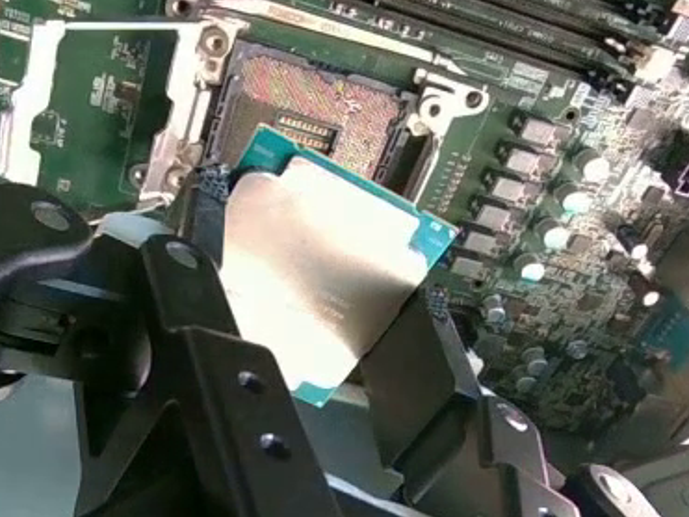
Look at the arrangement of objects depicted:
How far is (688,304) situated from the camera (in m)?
0.258

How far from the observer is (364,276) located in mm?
152

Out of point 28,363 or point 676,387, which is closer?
point 28,363

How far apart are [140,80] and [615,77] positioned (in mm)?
142

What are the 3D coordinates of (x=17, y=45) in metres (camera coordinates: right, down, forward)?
(-0.100, -0.066, 0.219)

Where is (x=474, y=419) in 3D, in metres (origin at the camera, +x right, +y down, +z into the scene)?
(0.022, 0.027, 0.125)

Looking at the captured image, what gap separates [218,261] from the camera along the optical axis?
12.1cm

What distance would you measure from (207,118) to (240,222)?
0.100 metres

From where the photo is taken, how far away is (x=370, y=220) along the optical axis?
148 millimetres

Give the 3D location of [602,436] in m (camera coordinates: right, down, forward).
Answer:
(0.107, 0.074, 0.315)

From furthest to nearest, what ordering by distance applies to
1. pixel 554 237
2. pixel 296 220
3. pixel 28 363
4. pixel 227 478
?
pixel 554 237 > pixel 296 220 > pixel 28 363 > pixel 227 478

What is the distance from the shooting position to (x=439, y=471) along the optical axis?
12.3cm

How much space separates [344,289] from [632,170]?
14.6 centimetres

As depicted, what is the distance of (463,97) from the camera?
0.239m

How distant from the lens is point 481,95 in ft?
0.788

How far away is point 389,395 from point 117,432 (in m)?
0.064

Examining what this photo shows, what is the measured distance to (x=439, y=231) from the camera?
0.150 meters

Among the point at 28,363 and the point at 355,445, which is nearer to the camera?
the point at 28,363

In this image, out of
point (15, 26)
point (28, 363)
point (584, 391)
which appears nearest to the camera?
point (28, 363)

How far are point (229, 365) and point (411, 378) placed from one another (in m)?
0.063

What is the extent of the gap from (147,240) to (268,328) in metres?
0.048

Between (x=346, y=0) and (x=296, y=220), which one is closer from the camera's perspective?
(x=296, y=220)

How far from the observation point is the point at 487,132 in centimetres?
24.7
